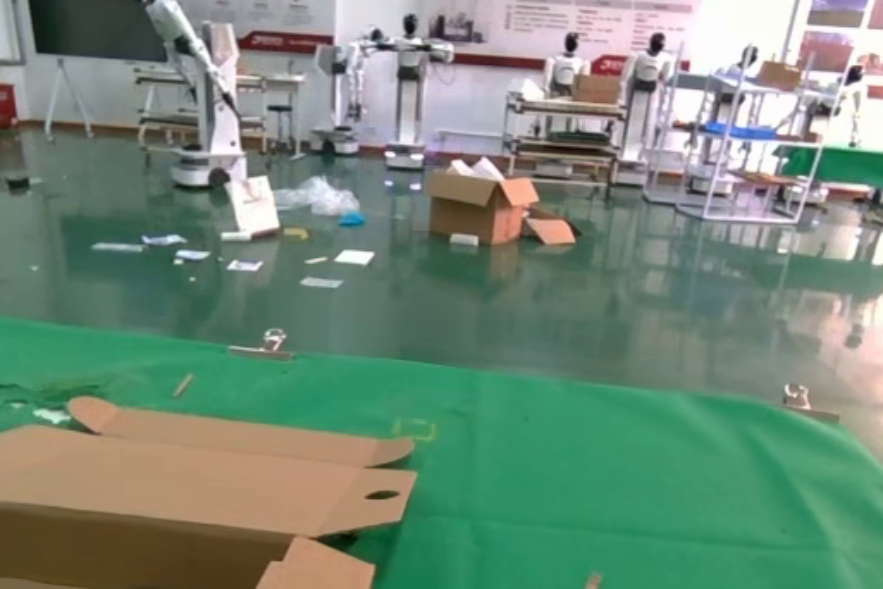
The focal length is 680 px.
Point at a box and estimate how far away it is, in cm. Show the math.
Pixel: (475, 205)
Opposite edges: (433, 205), (522, 213)
Span in the image = sqrt((522 - 433)^2 + (213 - 205)^2) = 89 px
Real span ≈ 57.4 cm
Distance from the camera = focal length * real span / span in the image = 680 * 57.4 / 89 = 438.6 cm
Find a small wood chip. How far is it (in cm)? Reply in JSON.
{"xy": [594, 579], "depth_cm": 46.1}
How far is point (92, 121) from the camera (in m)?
6.134
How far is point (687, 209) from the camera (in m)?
5.154
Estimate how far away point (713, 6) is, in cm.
527.9
